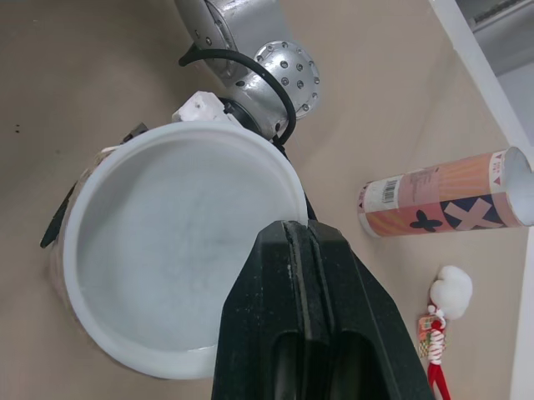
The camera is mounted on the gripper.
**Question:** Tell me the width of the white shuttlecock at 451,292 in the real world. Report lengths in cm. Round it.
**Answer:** 5

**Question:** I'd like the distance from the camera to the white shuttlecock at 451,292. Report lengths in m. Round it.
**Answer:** 0.39

